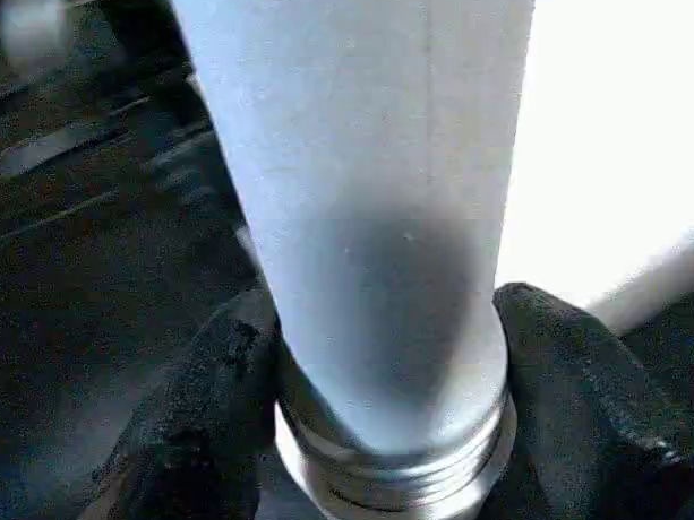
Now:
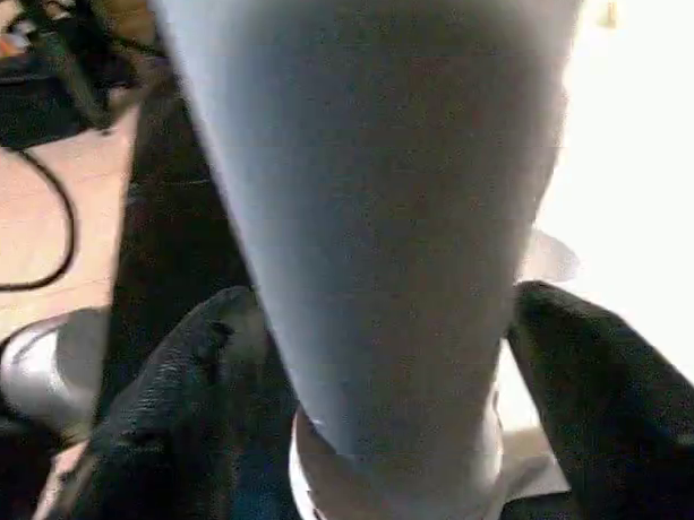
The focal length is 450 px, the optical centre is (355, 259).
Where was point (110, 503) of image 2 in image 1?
on the gripper
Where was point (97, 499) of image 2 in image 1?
on the gripper
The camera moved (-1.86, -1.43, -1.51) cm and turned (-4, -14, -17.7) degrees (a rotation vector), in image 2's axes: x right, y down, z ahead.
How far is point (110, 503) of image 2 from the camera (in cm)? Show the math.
Same point in image 1: it moves with the camera, so can't triangulate
Depth ≈ 5.6 cm
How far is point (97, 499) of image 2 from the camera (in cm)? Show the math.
Same point in image 1: it moves with the camera, so can't triangulate
Depth ≈ 5.7 cm
